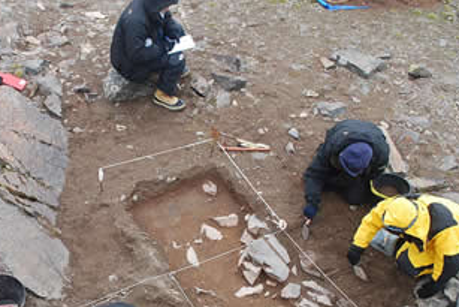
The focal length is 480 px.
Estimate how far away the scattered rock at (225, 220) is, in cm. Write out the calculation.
Opposite edges: (213, 220), (238, 216)
True size ≈ 34.1 cm
Size in pixels = √((238 − 213)² + (220 − 216)²) = 25 px
Distance = focal length × true size ÷ size in pixels = 480 × 34.1 ÷ 25 = 654.7 cm
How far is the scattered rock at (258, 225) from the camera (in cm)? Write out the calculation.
Opposite edges: (245, 215), (268, 232)
True size ≈ 36.1 cm
Size in pixels = √((268 − 245)² + (232 − 215)²) = 29 px
Distance = focal length × true size ÷ size in pixels = 480 × 36.1 ÷ 29 = 597.5 cm
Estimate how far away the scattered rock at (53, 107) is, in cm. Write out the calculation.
Opposite edges: (53, 94), (53, 115)
True size ≈ 33.2 cm
Size in pixels = 115 − 94 = 21 px
Distance = focal length × true size ÷ size in pixels = 480 × 33.2 ÷ 21 = 758.9 cm
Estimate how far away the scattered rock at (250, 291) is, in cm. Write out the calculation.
Opposite edges: (234, 293), (264, 288)
True size ≈ 35.6 cm
Size in pixels = √((264 − 234)² + (293 − 288)²) = 30 px
Distance = focal length × true size ÷ size in pixels = 480 × 35.6 ÷ 30 = 569.6 cm
